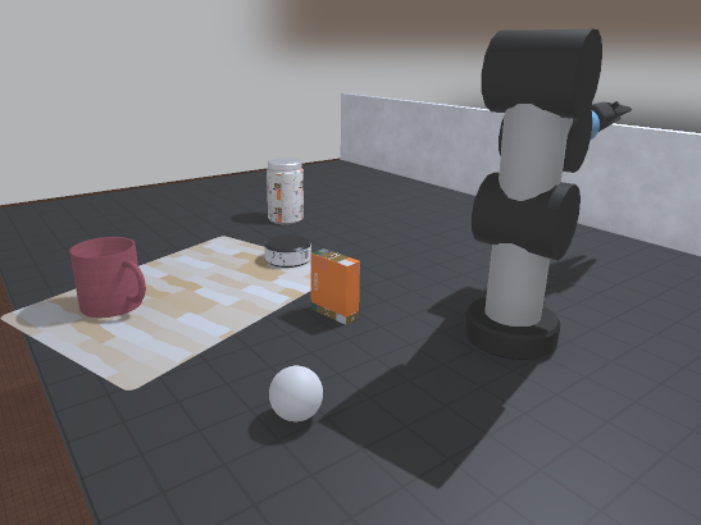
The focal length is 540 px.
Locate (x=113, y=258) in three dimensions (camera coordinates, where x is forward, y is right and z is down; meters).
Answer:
(0.754, -0.334, -0.006)

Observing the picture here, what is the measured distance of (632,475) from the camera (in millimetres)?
518

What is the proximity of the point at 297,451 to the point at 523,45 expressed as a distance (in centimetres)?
48.3

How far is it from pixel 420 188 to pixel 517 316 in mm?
851

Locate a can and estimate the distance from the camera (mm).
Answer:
[287, 251], 950 mm

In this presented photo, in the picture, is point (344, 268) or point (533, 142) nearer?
point (533, 142)

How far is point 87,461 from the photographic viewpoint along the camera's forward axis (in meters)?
0.514

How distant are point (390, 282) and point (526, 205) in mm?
322

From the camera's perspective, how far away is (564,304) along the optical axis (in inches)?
33.46

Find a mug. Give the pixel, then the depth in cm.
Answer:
[107,277], 75.8 cm

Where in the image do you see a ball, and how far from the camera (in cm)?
[296, 393], 54.7 cm

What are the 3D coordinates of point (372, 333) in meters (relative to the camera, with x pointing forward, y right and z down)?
(0.753, 0.030, 0.098)

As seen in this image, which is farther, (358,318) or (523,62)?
(358,318)

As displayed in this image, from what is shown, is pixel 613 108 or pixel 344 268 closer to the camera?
pixel 344 268

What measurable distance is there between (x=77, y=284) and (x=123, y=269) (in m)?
0.070

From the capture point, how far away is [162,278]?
91.1 centimetres

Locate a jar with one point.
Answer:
(285, 191)

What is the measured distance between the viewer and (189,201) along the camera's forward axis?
53.41 inches

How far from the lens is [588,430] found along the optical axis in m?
0.575

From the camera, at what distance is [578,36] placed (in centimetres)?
55.9

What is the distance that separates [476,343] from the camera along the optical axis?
720mm
